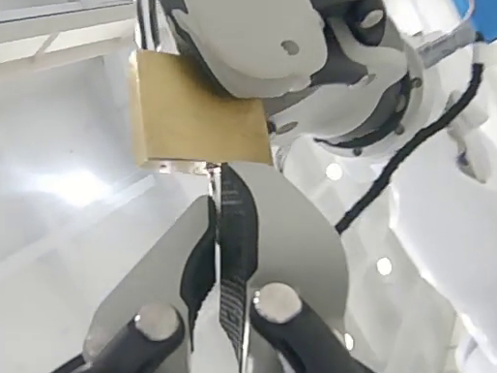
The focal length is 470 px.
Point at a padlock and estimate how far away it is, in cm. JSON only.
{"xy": [196, 118], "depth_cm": 12.8}
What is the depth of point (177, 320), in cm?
8.5
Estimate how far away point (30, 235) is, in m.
3.069
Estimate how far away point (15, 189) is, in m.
3.089
